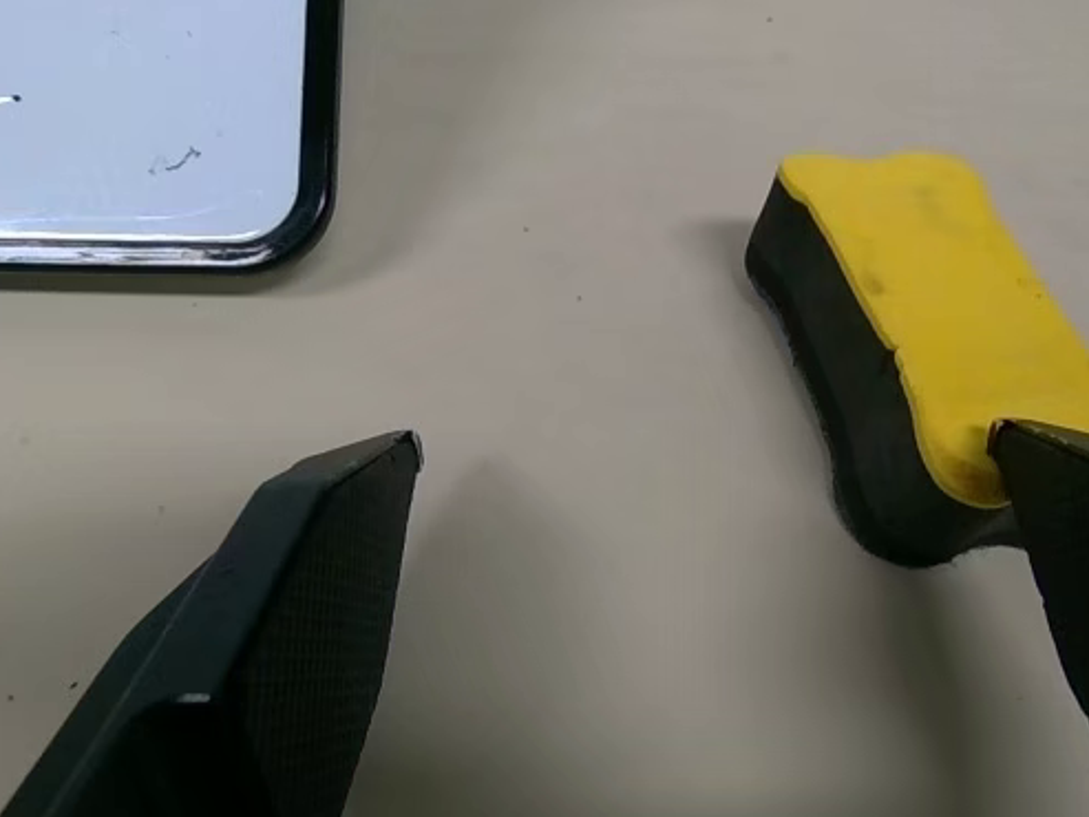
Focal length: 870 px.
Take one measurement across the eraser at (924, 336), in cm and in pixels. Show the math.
Physical size: about 3.8 cm
Edge pixels: (816, 411), (1030, 263)
Apparent size = sqrt((1030 - 816)^2 + (411 - 263)^2) = 260 px
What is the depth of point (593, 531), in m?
0.114
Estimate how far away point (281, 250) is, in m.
0.130
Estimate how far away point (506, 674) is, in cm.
10.1
